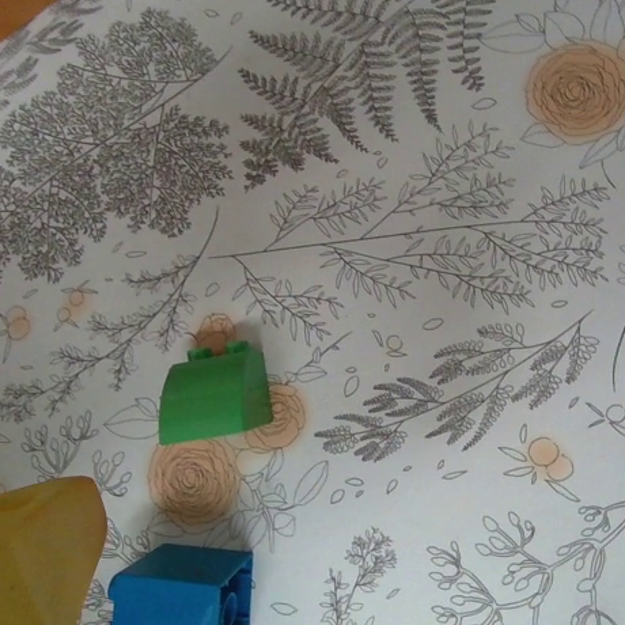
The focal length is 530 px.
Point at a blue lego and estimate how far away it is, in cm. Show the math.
Position in the image: (181, 584)
Edges: (110, 584), (250, 584)
Apparent size = 250 − 110 = 140 px
Physical size ≈ 5.0 cm
Distance from the camera = focal length × physical size ÷ apparent size = 530 × 5.0 ÷ 140 = 18.9 cm
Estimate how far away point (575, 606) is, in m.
0.185
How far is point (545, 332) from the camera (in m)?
0.198
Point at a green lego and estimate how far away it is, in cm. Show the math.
Position in the image: (213, 394)
Edges: (161, 399), (267, 383)
Apparent size = √((267 − 161)² + (399 − 383)²) = 107 px
Physical size ≈ 3.9 cm
Distance from the camera = focal length × physical size ÷ apparent size = 530 × 3.9 ÷ 107 = 19.3 cm
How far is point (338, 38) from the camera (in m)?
0.224
